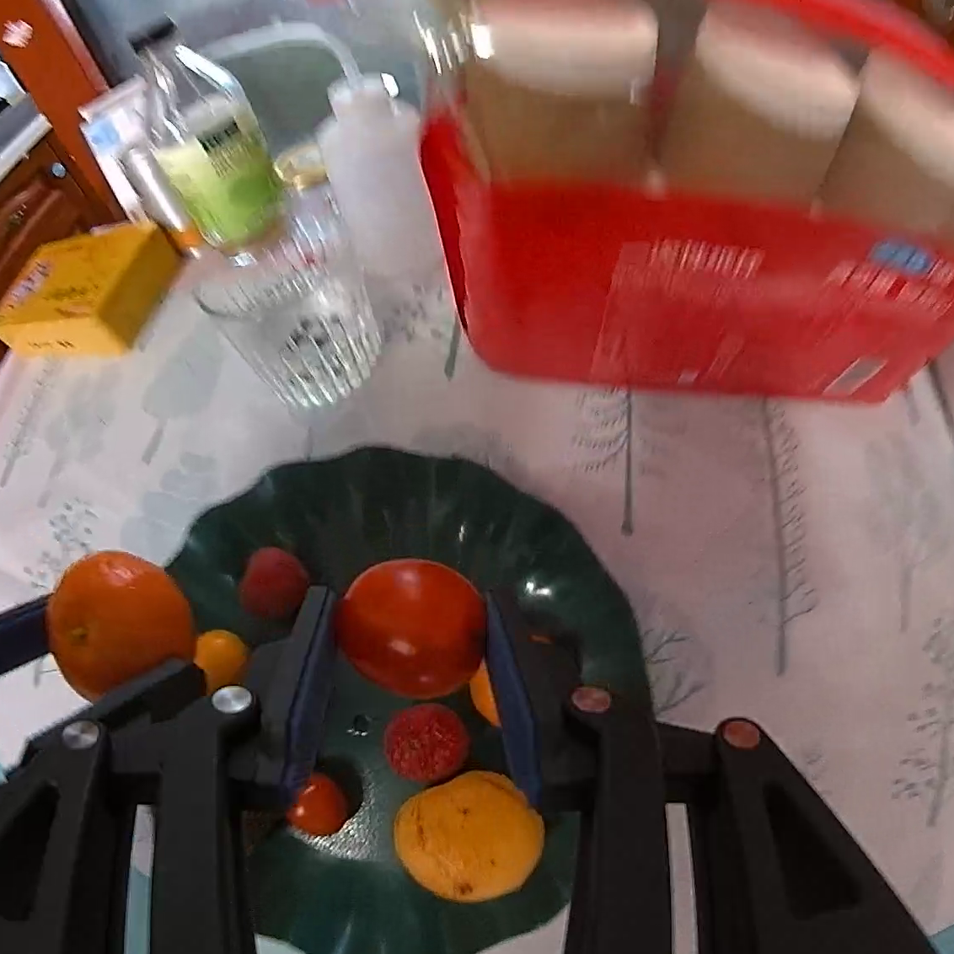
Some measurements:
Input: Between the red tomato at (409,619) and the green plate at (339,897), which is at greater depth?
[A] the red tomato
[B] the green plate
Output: B
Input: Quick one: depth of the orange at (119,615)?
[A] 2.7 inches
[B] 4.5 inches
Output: B
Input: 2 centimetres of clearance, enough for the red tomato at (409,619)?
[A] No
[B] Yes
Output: A
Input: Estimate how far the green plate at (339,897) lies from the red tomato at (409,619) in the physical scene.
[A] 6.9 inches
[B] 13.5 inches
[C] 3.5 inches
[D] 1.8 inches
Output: A
